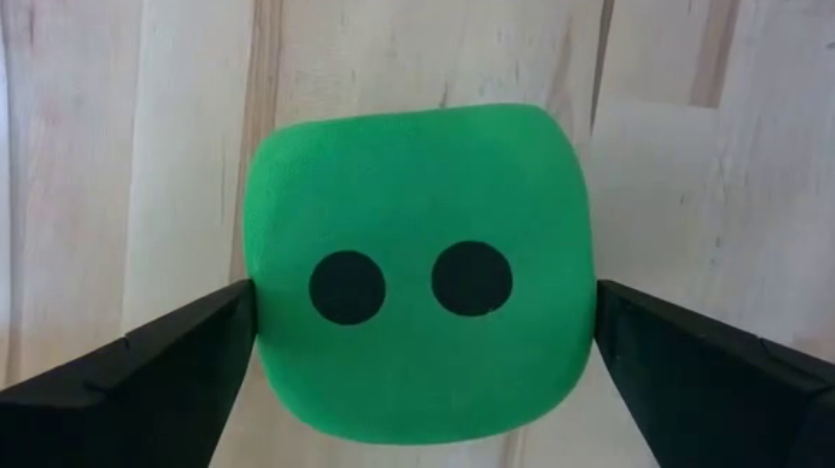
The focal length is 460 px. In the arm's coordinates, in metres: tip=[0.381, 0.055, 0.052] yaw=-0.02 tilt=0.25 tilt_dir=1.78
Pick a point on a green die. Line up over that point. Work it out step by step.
Green die: pixel (419, 238)
Going straight down, the gripper lands at: (427, 296)
Error right in the picture: about -0.002 m
Error up in the picture: about 0.015 m
Picture right, in the arm's axes = (cos(yaw), sin(yaw)) = (cos(-0.02), sin(-0.02)) = (1.000, -0.020)
Picture up, in the arm's axes = (-sin(yaw), cos(yaw)) = (0.020, 1.000)
Move = error right * picture right + error up * picture up = -0.002 * (1.000, -0.020) + 0.015 * (0.020, 1.000) = (-0.002, 0.015) m
Target = tip + move = (0.381, 0.055) + (-0.002, 0.015) = (0.379, 0.070) m
Length of the move = sqrt((-0.002)^2 + 0.015^2) = 0.015 m
Lined up already (within 0.02 m)? 0.015 < 0.02, so yes
